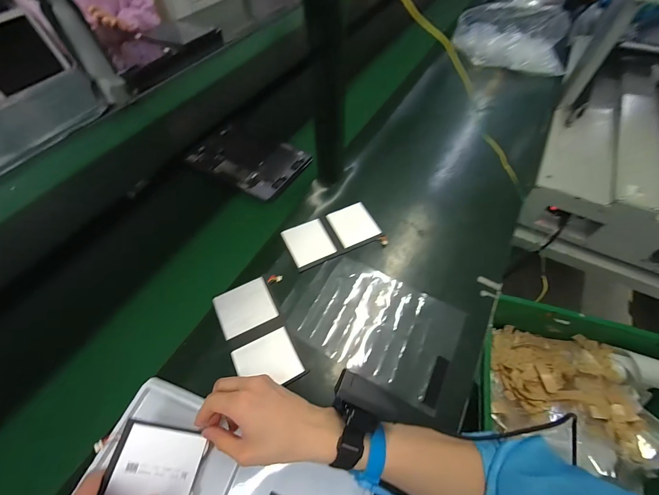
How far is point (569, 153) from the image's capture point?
736mm

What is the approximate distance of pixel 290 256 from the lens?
49.7 centimetres

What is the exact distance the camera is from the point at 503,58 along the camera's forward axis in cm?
80.5

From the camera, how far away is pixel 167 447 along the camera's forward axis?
32.2 centimetres

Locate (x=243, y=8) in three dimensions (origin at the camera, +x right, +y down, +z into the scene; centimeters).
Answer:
(-47.4, -131.9, 156.1)

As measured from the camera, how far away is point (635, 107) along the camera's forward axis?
797mm

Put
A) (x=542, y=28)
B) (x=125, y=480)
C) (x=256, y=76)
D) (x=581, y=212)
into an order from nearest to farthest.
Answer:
(x=125, y=480) < (x=581, y=212) < (x=542, y=28) < (x=256, y=76)

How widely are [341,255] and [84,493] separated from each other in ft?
1.351

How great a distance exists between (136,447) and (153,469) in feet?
0.103

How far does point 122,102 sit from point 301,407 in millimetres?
924

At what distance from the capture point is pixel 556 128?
75.4cm

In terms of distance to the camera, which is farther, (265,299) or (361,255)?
(361,255)

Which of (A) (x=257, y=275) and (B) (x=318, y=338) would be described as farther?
(A) (x=257, y=275)

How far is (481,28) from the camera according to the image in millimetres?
845

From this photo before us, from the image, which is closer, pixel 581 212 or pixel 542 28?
pixel 581 212

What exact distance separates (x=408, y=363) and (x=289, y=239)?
280 mm

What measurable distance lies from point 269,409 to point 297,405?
31 millimetres

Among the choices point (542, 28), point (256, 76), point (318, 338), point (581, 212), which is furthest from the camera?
point (256, 76)

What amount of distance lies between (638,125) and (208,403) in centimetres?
118.8

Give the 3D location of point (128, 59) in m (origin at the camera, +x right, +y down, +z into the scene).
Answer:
(-0.788, -0.734, 1.107)

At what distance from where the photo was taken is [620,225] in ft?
1.984

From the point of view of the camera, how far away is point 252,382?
1.035 ft

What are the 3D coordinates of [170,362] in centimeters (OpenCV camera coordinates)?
(-22.8, 16.5, 40.5)
